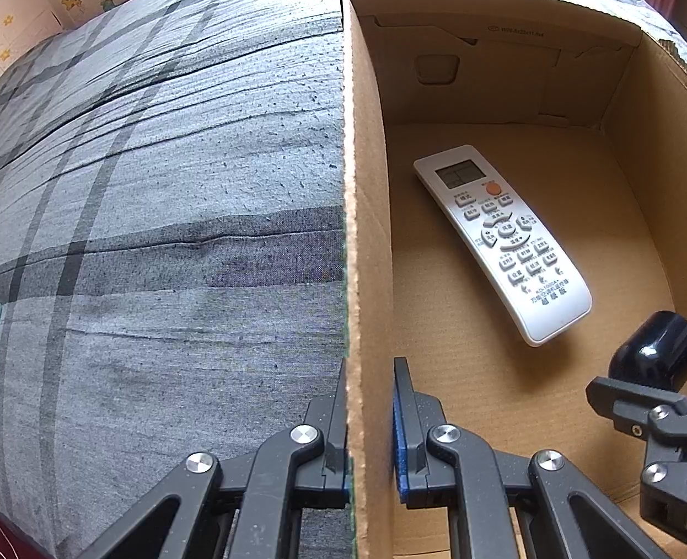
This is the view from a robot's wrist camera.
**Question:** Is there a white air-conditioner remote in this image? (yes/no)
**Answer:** Yes.

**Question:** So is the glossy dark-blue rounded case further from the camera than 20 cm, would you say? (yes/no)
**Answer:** No.

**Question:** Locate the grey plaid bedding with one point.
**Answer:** (x=154, y=176)

